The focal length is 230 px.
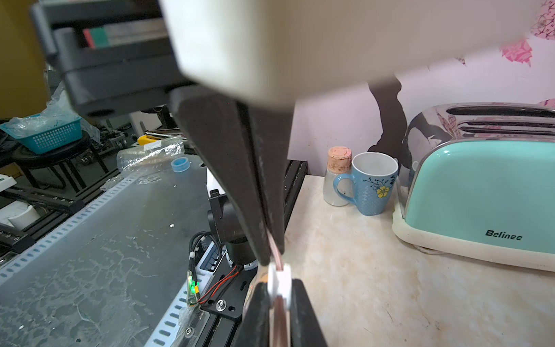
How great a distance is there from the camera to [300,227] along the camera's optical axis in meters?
0.47

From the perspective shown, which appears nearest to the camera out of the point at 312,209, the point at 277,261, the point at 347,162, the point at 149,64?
the point at 149,64

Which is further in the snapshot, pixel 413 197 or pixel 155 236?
pixel 155 236

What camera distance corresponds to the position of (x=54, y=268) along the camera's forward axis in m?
0.44

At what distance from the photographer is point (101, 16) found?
0.07m

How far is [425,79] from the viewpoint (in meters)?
0.46

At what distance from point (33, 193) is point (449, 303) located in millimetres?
933

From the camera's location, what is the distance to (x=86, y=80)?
62 mm

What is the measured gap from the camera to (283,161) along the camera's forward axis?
0.302ft

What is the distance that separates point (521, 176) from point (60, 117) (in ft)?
5.25

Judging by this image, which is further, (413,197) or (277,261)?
(413,197)

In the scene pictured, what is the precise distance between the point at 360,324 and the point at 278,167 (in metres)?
0.32

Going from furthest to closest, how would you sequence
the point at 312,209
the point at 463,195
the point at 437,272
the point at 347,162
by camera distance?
the point at 312,209 → the point at 347,162 → the point at 437,272 → the point at 463,195

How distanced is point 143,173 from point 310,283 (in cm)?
55.8

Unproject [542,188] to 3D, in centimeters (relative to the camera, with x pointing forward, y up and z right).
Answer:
(29.1, -1.8, 34.1)

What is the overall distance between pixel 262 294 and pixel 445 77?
1.798 ft

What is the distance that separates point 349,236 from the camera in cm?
43.8

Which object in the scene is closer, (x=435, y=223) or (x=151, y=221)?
(x=435, y=223)

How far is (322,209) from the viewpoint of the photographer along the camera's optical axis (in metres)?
0.50

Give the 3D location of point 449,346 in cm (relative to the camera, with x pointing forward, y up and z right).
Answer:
(29.1, -20.0, 21.5)

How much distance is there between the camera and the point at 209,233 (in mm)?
456

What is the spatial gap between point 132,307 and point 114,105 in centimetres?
40.7

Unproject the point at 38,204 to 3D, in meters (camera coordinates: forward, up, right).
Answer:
(0.596, -0.074, -0.610)
